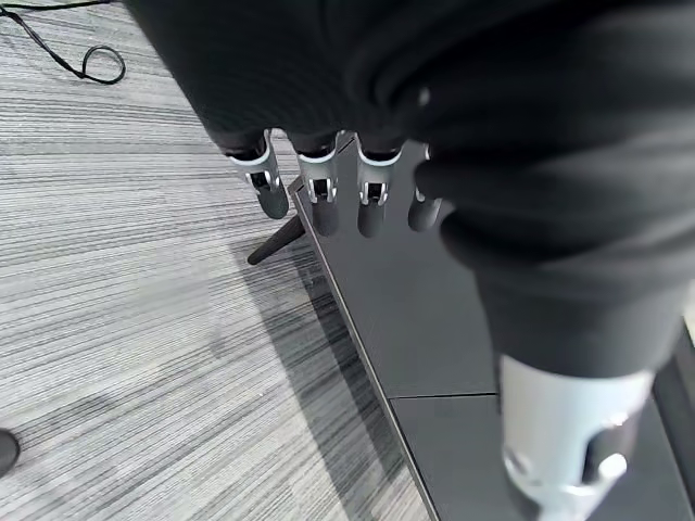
How far into the scene is the spot at (648, 97), counting from the camera? Tell me briefly. Answer: 4.0 cm, roughly.
How far into the scene is the spot at (446, 296), counting from the camera? Tell me briefly. Answer: 45.8 cm, roughly.
How far into the scene is the spot at (512, 111), counting from the camera? Tell me briefly. Answer: 4.7 cm, roughly.
